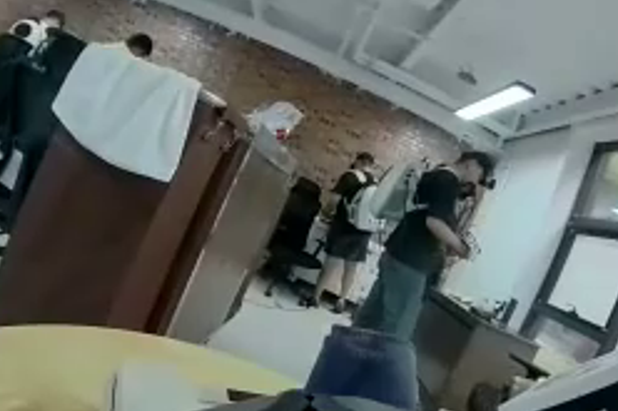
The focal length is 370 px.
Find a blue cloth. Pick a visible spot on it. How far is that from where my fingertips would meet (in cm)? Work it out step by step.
Where the fingertips would meet: pixel (326, 391), depth ≈ 11.0 cm
Blue cloth: pixel (360, 364), depth ≈ 21.7 cm
Ahead = object depth − fingertip depth = 21.7 − 11.0 = 10.7 cm
Right of the fingertips ≈ 2.8 cm
Down from the fingertips ≈ 3.5 cm
Straight-line distance = √(ahead² + right² + down²) = √(10.7² + 2.8² + 3.5²) = 11.6 cm
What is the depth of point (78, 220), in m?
0.809
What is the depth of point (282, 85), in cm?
424.3
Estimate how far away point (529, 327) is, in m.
3.177
